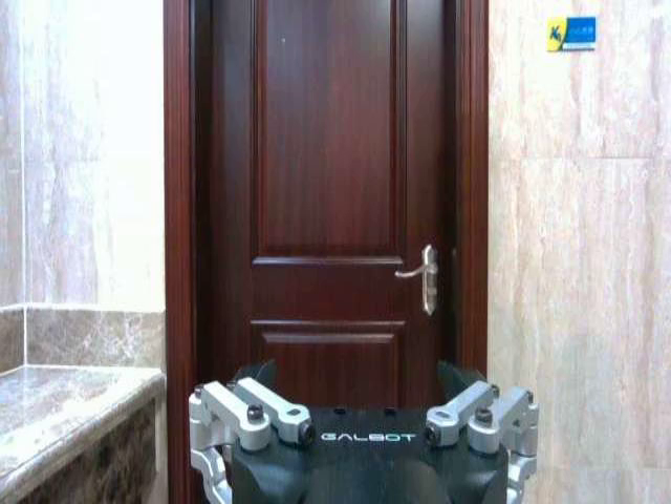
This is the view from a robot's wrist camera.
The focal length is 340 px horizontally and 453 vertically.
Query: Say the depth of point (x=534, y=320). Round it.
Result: 87 centimetres
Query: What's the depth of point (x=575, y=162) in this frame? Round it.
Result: 87 centimetres
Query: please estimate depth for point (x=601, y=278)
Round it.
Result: 87 centimetres
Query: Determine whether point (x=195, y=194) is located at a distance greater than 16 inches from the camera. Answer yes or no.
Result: Yes
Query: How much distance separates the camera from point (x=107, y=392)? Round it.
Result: 74 centimetres
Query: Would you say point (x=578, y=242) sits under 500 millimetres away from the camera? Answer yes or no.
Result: No
